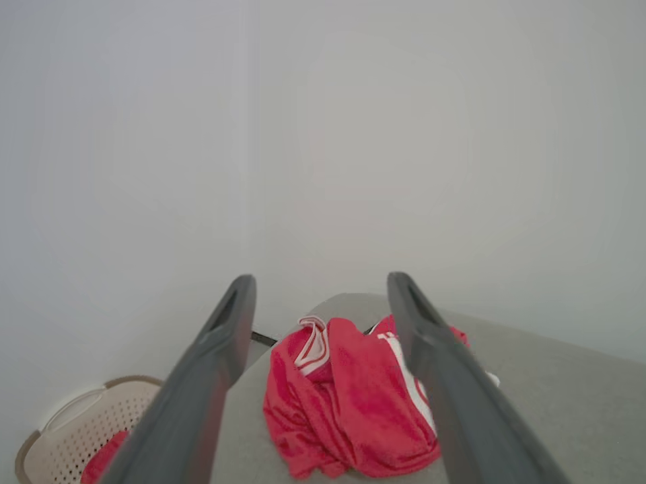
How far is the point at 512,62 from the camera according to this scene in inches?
20.32

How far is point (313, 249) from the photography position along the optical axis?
0.802 meters

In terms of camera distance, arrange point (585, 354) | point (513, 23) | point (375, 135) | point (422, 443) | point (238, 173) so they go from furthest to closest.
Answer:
point (238, 173) > point (375, 135) > point (513, 23) > point (585, 354) > point (422, 443)

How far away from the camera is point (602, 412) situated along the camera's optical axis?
32.5 centimetres

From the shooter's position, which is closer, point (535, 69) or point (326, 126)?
point (535, 69)

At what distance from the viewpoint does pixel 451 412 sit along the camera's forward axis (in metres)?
0.063

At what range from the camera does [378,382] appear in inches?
10.98

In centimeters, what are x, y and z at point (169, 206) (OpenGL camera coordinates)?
(-31.9, 7.3, -68.2)

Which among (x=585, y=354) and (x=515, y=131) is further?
(x=515, y=131)

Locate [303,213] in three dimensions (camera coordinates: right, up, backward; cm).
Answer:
(-4.6, 6.7, -78.3)

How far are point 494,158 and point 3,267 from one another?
788mm

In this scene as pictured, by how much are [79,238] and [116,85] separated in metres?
0.267

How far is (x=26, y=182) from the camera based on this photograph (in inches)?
18.32

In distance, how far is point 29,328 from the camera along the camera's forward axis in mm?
506

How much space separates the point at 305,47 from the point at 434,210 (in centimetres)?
42.2

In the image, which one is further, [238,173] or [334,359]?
[238,173]

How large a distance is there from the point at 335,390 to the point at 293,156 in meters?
0.569

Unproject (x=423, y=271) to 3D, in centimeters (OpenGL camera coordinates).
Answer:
(20.8, -6.1, -68.8)

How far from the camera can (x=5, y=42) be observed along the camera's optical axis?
408mm

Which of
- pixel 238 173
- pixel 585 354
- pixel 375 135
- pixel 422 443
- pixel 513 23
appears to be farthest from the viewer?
pixel 238 173

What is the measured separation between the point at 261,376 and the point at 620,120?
0.633 m

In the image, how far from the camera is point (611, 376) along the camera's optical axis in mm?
376

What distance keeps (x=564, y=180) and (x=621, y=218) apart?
0.345ft
